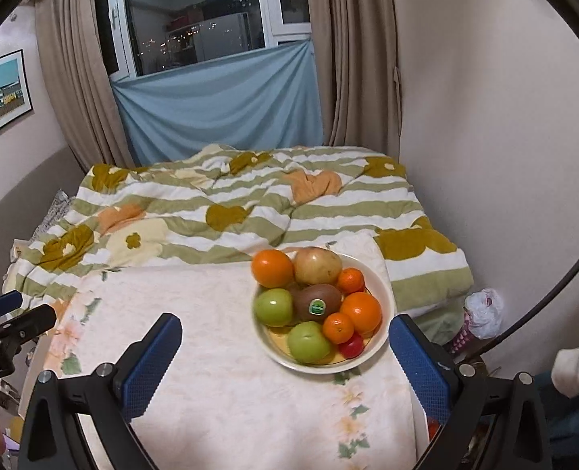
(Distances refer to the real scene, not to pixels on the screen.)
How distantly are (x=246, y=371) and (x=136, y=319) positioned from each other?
0.224 meters

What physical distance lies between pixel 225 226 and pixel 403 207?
0.606 meters

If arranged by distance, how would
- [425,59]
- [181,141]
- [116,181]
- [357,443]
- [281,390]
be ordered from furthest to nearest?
[181,141] > [116,181] > [425,59] > [281,390] > [357,443]

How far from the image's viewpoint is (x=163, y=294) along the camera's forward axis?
39.4 cm

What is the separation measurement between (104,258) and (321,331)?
0.868m

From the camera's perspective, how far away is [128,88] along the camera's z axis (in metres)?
1.154

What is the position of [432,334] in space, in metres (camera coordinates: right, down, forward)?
(0.391, 0.266, 0.554)

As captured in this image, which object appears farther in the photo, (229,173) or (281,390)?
(229,173)

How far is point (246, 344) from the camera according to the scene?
12.48 inches

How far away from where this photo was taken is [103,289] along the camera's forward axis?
0.409 meters

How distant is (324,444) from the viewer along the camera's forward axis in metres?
0.205

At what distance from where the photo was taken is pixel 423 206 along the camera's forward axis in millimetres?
1078

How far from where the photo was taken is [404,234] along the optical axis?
0.591 m

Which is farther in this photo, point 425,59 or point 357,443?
point 425,59

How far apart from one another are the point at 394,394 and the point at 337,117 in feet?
4.398

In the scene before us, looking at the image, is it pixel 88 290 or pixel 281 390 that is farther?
pixel 88 290

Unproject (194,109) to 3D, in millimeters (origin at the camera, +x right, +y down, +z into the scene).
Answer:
(-591, -799, 1335)

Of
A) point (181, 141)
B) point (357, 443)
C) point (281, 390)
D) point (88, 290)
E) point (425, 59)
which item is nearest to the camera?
point (357, 443)

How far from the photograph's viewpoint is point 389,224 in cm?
75.1

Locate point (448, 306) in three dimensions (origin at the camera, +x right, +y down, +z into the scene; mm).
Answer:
(421, 182, 534)

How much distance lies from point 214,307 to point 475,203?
0.841 meters

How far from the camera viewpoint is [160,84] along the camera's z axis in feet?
3.896

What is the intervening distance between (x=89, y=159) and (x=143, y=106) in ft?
1.716
